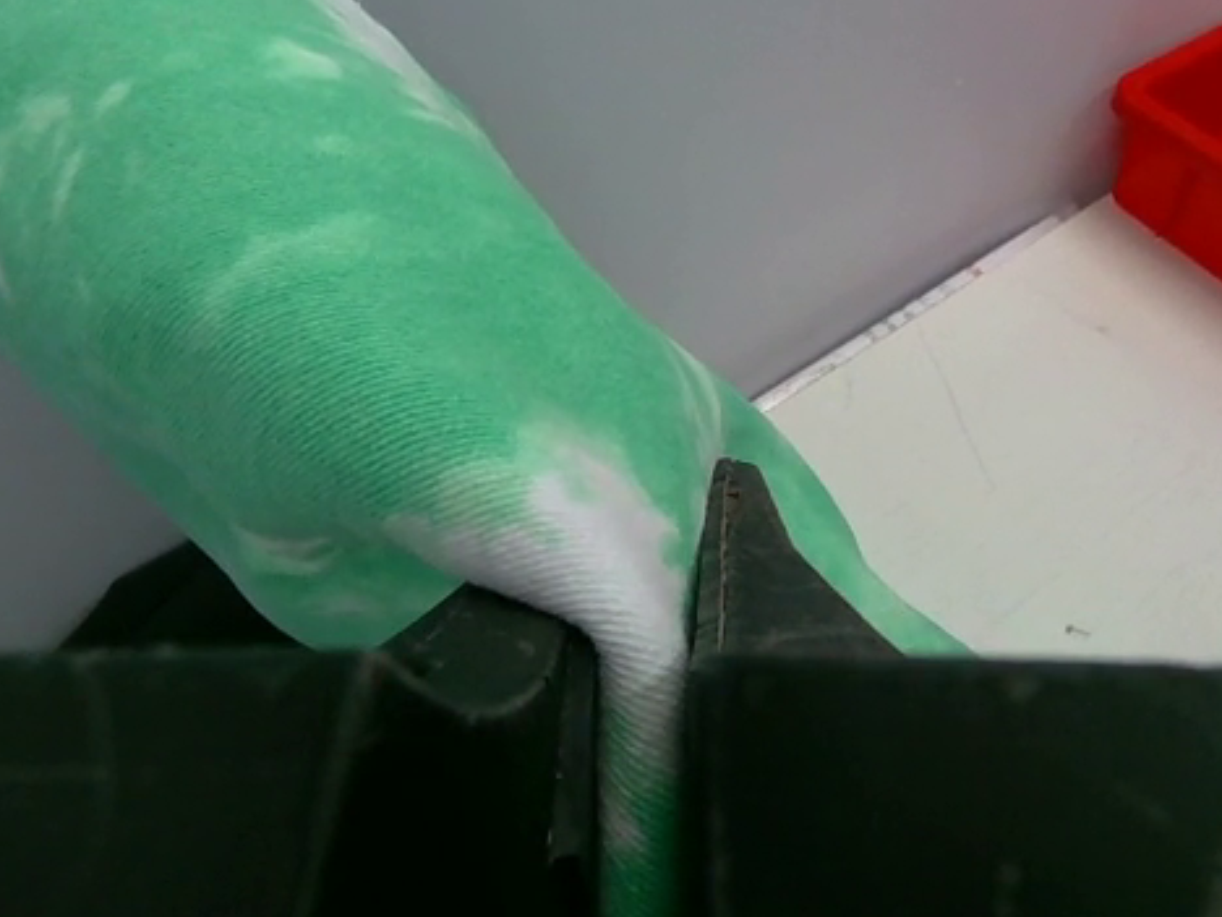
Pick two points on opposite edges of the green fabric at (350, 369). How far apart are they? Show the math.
True size ≈ 5.8 cm
Opposite edges: (186, 526), (528, 199)
Apparent size = √((528 - 186)² + (526 - 199)²) = 473 px
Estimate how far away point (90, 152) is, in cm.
11.7
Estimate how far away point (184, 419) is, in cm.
11.2
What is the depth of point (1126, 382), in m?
0.51
